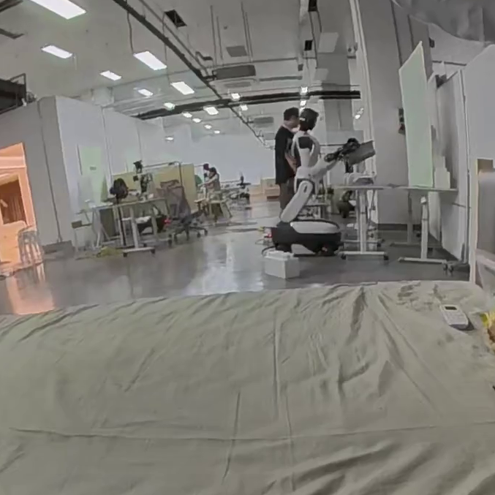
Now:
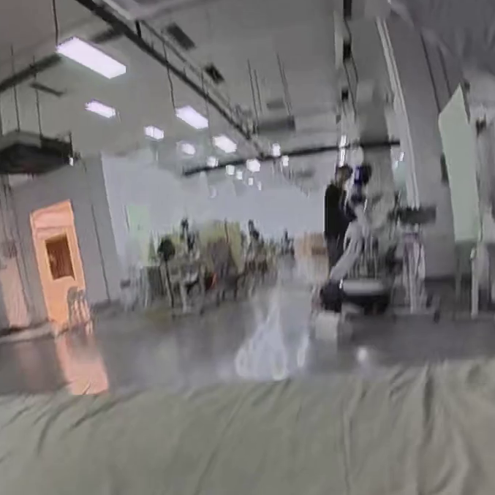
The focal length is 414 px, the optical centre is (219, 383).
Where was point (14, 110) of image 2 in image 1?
out of view
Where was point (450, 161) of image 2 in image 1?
[407, 114]
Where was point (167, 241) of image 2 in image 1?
[120, 182]
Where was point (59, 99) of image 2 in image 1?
[15, 41]
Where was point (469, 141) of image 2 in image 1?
[428, 95]
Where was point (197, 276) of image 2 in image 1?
[150, 216]
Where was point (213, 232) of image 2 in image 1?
[167, 174]
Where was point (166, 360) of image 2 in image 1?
[117, 297]
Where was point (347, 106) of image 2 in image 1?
[310, 55]
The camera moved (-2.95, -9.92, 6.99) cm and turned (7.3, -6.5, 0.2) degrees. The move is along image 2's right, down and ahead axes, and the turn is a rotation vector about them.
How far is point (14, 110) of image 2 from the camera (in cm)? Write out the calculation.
Match in image 1: out of view, so can't triangulate
Depth ≈ 613.2 cm
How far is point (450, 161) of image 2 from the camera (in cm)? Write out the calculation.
Match in image 1: (407, 114)
Lens distortion: too large to triangulate
Depth ≈ 364.0 cm
